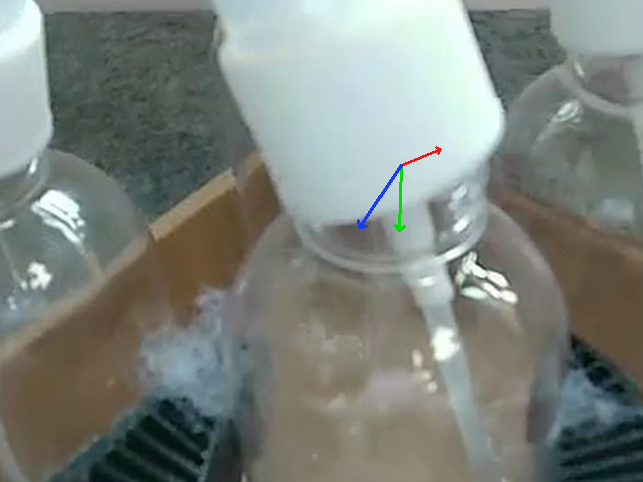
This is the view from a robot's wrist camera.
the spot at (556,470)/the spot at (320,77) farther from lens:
the spot at (556,470)
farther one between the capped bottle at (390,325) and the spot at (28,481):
the spot at (28,481)
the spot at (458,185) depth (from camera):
7.5 cm
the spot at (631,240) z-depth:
12.3 cm
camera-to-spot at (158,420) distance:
10.1 cm
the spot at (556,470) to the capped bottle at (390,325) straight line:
2.7 cm
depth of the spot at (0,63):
9.0 cm
